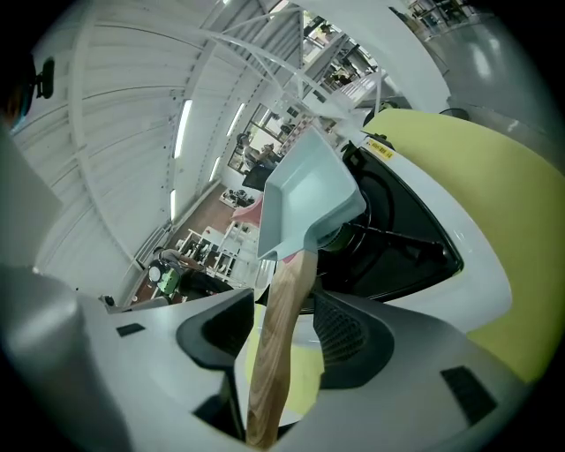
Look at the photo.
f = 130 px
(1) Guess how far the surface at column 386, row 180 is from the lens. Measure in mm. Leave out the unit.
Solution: 119
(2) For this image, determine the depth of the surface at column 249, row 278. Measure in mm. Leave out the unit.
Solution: 2549
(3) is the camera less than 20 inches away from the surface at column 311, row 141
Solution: Yes.
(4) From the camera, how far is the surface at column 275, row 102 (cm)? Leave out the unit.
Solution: 371.7
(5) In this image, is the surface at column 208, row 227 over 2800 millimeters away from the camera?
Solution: Yes.
